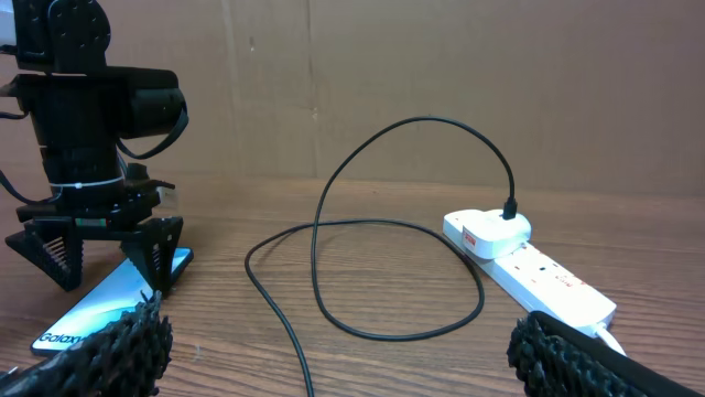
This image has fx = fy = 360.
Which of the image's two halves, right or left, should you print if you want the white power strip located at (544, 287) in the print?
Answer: right
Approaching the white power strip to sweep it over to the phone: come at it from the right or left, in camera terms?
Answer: right
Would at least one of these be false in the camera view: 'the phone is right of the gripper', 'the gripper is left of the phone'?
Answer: yes
